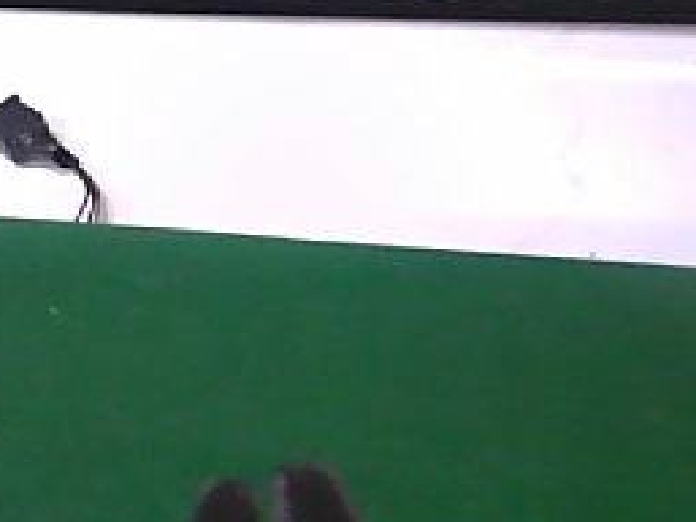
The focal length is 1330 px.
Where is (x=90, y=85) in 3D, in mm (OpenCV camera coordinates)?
(-104, -71, 532)

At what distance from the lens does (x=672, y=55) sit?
1.694 ft

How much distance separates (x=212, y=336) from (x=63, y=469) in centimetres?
5.4

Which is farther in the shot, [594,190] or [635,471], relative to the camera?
[594,190]

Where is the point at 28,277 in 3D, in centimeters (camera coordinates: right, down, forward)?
(-9.2, 0.5, 38.0)

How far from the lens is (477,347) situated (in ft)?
1.168

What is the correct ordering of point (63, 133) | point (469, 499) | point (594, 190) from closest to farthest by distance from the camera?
point (469, 499) < point (594, 190) < point (63, 133)

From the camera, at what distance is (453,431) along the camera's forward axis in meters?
0.341

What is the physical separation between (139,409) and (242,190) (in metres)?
0.154

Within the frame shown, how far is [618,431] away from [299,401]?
0.264 feet

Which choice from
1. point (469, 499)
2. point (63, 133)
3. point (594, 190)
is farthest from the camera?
point (63, 133)

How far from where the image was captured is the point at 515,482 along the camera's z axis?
0.331 metres

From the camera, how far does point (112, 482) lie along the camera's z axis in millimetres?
339

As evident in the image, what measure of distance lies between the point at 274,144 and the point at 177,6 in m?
0.096

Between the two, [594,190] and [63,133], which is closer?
[594,190]

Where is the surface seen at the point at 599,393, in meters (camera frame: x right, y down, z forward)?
(0.063, 0.033, 0.345)

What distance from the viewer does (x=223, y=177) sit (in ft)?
1.624

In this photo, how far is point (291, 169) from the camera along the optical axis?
0.494 metres

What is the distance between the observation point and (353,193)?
486 millimetres

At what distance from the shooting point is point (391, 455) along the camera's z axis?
33.8 cm

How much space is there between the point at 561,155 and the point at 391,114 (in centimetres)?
6.6

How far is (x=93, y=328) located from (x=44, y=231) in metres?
0.040
